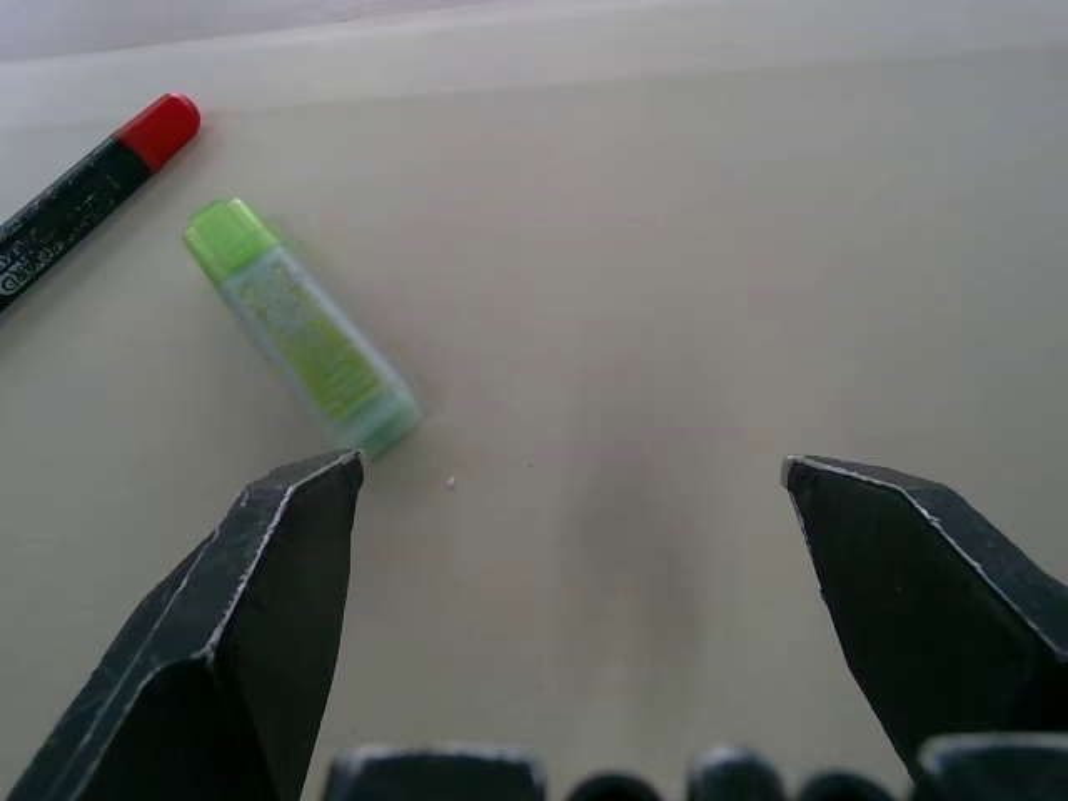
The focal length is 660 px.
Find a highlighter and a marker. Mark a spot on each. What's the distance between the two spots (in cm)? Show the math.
Highlighter: pixel (299, 331), depth ≈ 18.5 cm
Marker: pixel (92, 182), depth ≈ 24.8 cm
Gap in the image plane ≈ 12.0 cm
Depth gap = 24.8 − 18.5 = 6.3 cm
Distance = √(gap in the image plane² + depth gap²) = √(12.0² + 6.3²) = 13.6 cm
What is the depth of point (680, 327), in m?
0.170
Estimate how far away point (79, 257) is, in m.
0.235
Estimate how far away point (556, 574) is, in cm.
14.1
